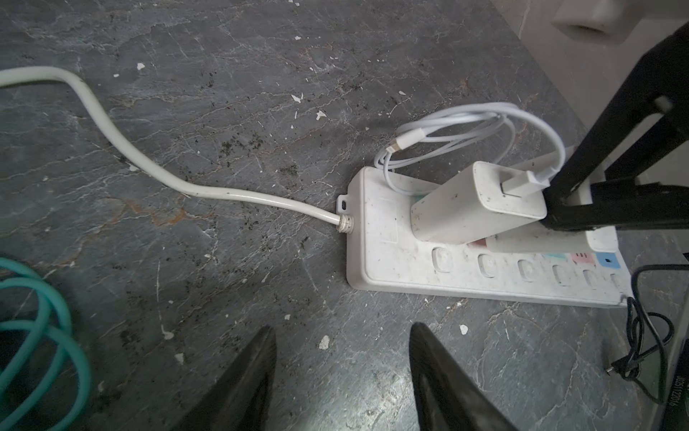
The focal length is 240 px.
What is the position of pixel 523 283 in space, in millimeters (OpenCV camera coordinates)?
(139, 57, 187)

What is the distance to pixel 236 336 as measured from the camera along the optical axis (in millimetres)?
134

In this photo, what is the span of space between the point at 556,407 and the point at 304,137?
28.6cm

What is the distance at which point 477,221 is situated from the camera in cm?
13.0

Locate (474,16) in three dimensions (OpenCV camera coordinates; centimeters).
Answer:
(23.6, -32.0, 43.6)

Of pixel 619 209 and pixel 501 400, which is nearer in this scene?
pixel 619 209

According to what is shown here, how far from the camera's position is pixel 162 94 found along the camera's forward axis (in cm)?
17.1

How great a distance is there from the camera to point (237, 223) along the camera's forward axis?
15.6 cm

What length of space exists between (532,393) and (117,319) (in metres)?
0.281

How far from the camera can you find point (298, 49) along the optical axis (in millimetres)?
238

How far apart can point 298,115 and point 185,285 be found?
0.474 ft

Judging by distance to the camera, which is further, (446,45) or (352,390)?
(446,45)

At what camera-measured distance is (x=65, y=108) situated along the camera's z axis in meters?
0.145

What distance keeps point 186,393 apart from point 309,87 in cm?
22.1

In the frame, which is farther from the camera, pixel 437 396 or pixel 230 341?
pixel 230 341

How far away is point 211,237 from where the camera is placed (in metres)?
0.148

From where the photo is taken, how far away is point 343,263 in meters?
0.172
